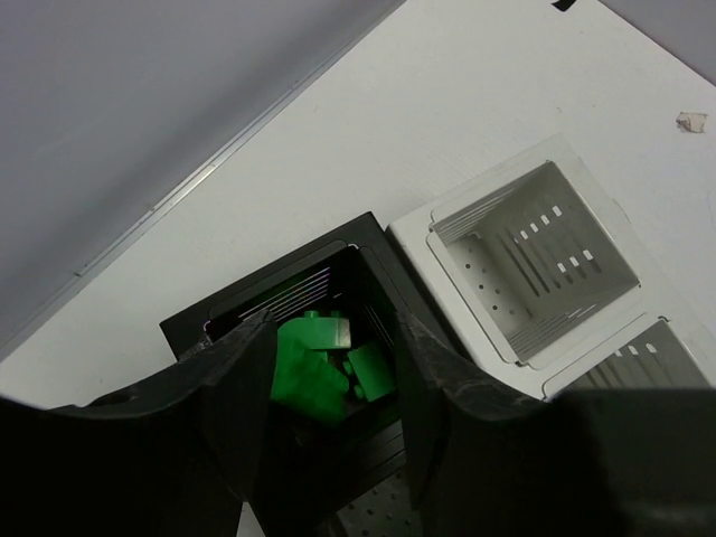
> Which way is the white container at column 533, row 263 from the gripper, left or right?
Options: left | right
right
